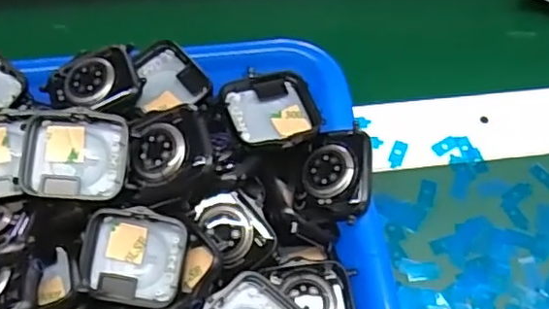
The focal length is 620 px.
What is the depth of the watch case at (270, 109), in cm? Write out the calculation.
Opposite edges: (225, 109), (317, 109)
Real size ≈ 4.3 cm
Apparent size = 317 - 225 = 92 px
Depth = focal length · real size / apparent size = 620 · 4.3 / 92 = 29.0 cm
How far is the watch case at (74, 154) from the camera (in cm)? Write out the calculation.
Opposite edges: (23, 157), (128, 157)
Real size ≈ 4.4 cm
Apparent size = 128 - 23 = 105 px
Depth = focal length · real size / apparent size = 620 · 4.4 / 105 = 26.0 cm
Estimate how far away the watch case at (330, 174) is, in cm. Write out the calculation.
Opposite edges: (335, 132), (335, 220)
Real size ≈ 4.0 cm
Apparent size = 220 - 132 = 88 px
Depth = focal length · real size / apparent size = 620 · 4.0 / 88 = 28.2 cm
